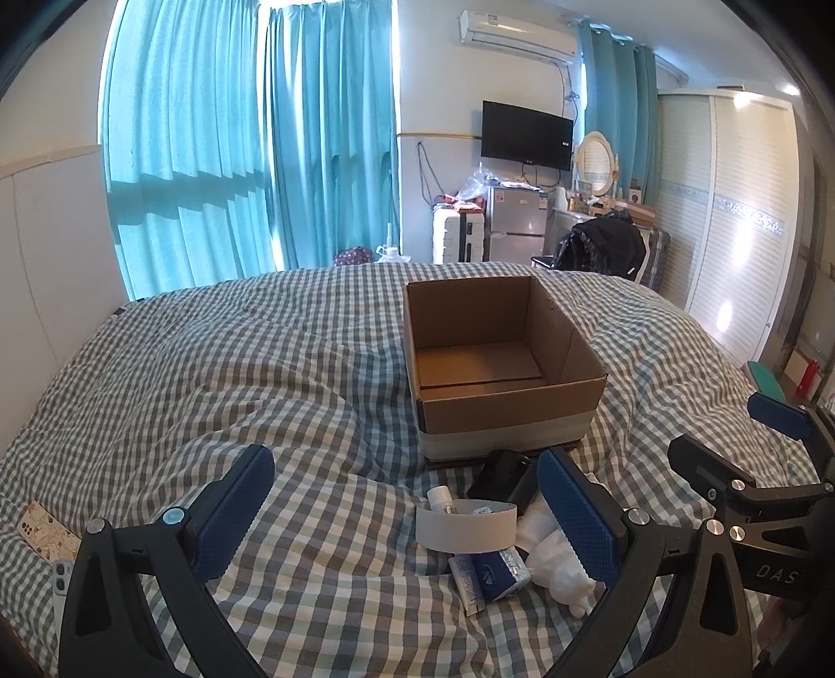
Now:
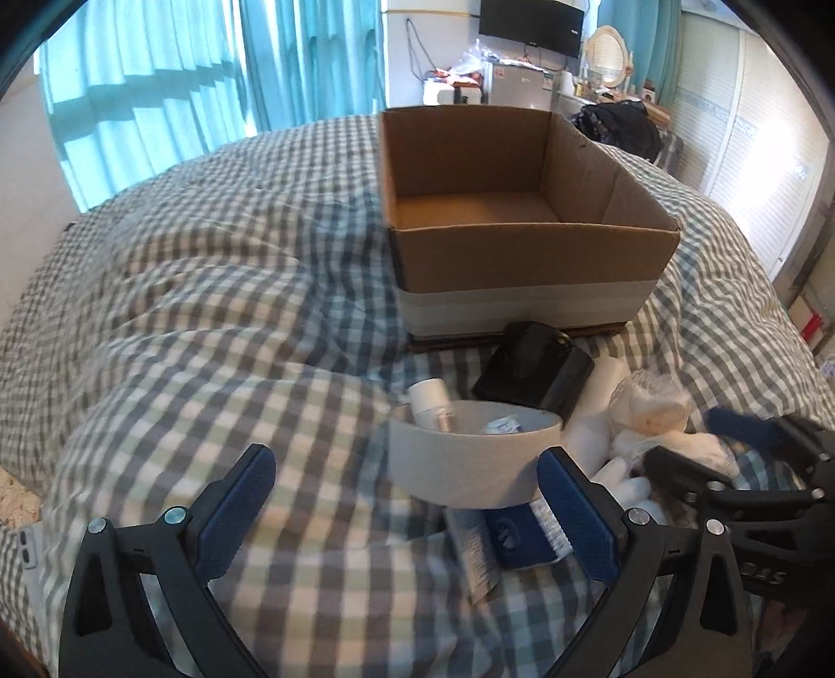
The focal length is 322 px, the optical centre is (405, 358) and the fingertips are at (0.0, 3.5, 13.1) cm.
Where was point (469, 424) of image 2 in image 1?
[463, 511]
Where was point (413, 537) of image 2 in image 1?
[430, 574]
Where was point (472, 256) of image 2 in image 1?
[465, 414]
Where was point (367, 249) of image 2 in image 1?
[394, 394]
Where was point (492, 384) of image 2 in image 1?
[479, 489]
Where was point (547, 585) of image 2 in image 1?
[516, 609]
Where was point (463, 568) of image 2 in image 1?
[460, 594]
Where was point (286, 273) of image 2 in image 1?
[338, 410]
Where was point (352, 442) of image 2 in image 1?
[392, 522]
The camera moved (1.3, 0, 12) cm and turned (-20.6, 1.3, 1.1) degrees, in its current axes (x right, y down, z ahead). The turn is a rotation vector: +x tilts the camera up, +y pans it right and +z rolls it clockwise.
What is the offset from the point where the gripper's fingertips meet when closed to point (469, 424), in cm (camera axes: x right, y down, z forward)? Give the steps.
Same point in image 1: (463, 511)
Lens distortion: too large to triangulate
Estimated depth ≈ 16.5 cm
Right of the camera = (x − centre x) × depth ÷ focal length = (469 − 405) × 16.5 ÷ 322 = 3.3 cm
Down from the camera = (y − centre y) × depth ÷ focal length = (424 − 358) × 16.5 ÷ 322 = 3.4 cm
Offset = (right, down, depth) − fingertips = (3.3, 3.4, 16.5) − (0.0, 3.5, 13.1) = (3.3, -0.1, 3.4) cm
Between the fingers? no
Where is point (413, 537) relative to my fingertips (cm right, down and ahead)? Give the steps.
Same point in image 1: (430, 574)
Lens distortion: too large to triangulate
Estimated depth ≈ 13.6 cm
Right of the camera ≈ 0.4 cm
Down from the camera ≈ 8.5 cm
Offset = (right, down, depth) − fingertips = (0.4, 8.5, 13.6) − (0.0, 3.5, 13.1) = (0.4, 5.0, 0.5) cm
Between the fingers? no
